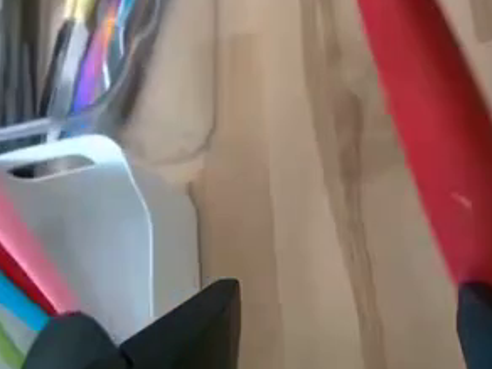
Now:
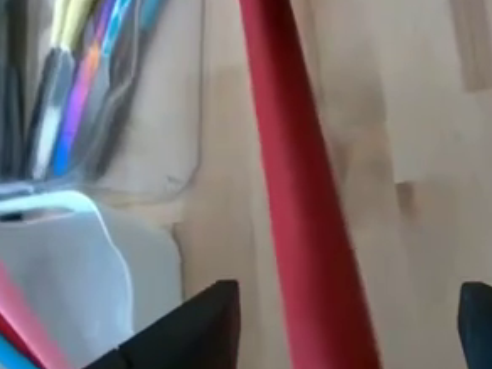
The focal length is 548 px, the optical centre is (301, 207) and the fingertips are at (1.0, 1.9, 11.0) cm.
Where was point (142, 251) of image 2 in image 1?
[163, 206]
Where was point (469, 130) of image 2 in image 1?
[482, 81]
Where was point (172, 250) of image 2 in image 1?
[191, 212]
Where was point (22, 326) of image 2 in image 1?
[42, 278]
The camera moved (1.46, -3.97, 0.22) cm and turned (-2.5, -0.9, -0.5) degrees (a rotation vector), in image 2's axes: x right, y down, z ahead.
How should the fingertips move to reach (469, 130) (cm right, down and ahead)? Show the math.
Same point in image 1: (482, 81)
Lens distortion: small
Corrected for the turn = (482, 81) rotated by (2.5, 0.9, 0.5) degrees = (495, 56)
Parallax in y = 56 - 130 = -74 px
Pixels from centre = 56 - 207 = -151 px
Depth = (focal length * move down - pixels from centre * move ahead) / parallax = (548 * (-3.97) - (-151) * 0.22) / (-74) = (-2175.56 - (-33.22)) / (-74) = -2142.34 / (-74) = 29.0 cm
Right of the camera = (x - centre x) * depth / focal length = (469 - 301) * 29.0 / 548 = 8.9 cm
Down from the camera = (y - centre y) * depth / focal length = (130 - 207) * 29.0 / 548 = -4.1 cm
Offset = (right, down, depth) - fingertips = (8.9, -4.1, 29.0) - (1.0, 1.9, 11.0) = (7.9, -6.0, 18.0) cm
Between the fingers? no
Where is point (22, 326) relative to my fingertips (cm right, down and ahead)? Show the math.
Same point in image 1: (42, 278)
Lens distortion: small
Corrected for the turn = (42, 278) rotated by (2.5, 0.9, 0.5) degrees = (53, 251)
Parallax in y = 251 - 326 = -75 px
Pixels from centre = 251 - 207 = 44 px
Depth = (focal length * move down - pixels from centre * move ahead) / parallax = (548 * (-3.97) - 44 * 0.22) / (-75) = (-2175.56 - 9.68) / (-75) = -2185.24 / (-75) = 29.1 cm
Right of the camera = (x - centre x) * depth / focal length = (22 - 301) * 29.1 / 548 = -14.8 cm
Down from the camera = (y - centre y) * depth / focal length = (326 - 207) * 29.1 / 548 = 6.3 cm
Offset = (right, down, depth) - fingertips = (-14.8, 6.3, 29.1) - (1.0, 1.9, 11.0) = (-15.8, 4.4, 18.1) cm
Between the fingers? no
